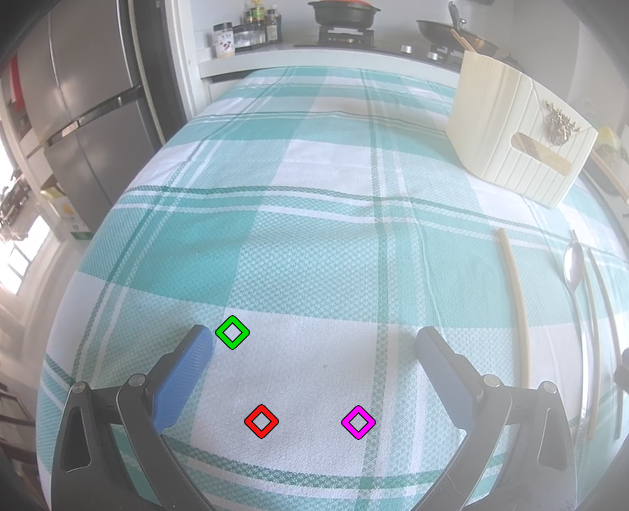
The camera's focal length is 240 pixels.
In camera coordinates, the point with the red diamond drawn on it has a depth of 9 centimetres.
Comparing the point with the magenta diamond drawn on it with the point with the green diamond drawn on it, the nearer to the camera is the point with the magenta diamond drawn on it.
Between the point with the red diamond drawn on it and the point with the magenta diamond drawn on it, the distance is 4 centimetres.
